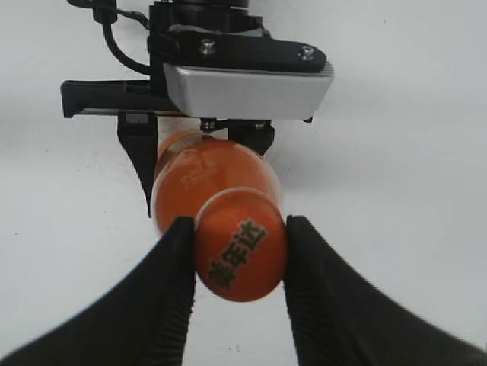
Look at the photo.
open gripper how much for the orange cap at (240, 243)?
~27 millimeters
